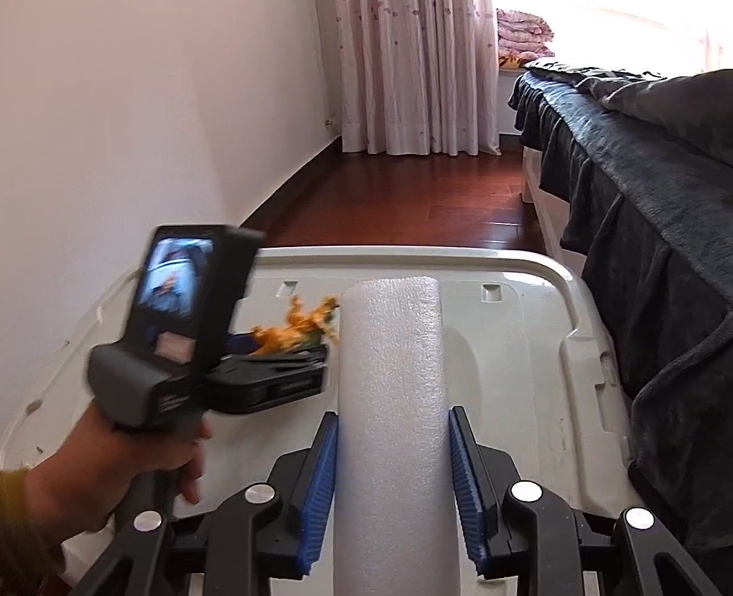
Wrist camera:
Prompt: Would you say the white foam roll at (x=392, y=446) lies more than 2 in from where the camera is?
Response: yep

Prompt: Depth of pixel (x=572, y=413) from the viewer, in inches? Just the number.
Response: 9.8

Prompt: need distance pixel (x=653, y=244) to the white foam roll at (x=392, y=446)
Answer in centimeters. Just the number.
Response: 28.6

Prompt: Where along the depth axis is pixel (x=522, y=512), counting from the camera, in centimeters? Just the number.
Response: 6.6

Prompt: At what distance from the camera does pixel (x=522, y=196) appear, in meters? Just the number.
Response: 1.326

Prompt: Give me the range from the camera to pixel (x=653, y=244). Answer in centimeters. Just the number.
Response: 24.9

